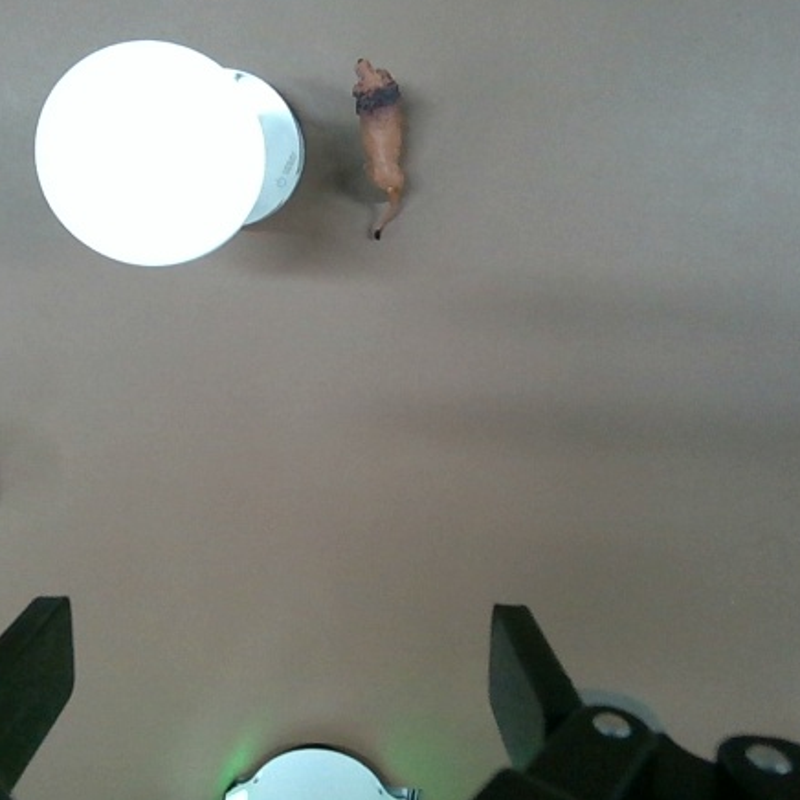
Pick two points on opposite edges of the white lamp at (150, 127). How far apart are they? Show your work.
Real size ≈ 11.4 cm
Opposite edges: (101, 49), (222, 242)
Apparent size = √((222 - 101)² + (242 - 49)²) = 228 px
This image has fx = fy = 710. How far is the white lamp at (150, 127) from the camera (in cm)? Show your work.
Depth = focal length × real size / apparent size = 710 × 11.4 / 228 = 35.5 cm
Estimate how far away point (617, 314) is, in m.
0.59
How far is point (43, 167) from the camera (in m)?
0.35
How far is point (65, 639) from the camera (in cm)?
14.7
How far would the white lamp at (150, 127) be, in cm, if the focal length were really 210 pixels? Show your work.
Depth = focal length × real size / apparent size = 210 × 11.4 / 228 = 10.5 cm
